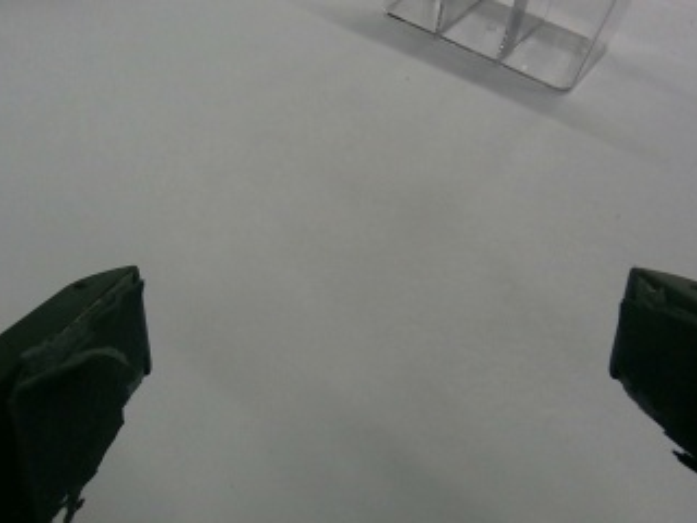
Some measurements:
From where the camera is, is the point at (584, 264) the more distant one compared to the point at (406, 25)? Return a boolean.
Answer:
False
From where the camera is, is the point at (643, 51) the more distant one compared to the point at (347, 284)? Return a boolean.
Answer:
True
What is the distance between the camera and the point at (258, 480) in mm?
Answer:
About 159 millimeters.
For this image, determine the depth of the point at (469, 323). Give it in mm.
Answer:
About 190 millimeters.
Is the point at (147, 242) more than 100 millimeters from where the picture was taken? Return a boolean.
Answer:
True
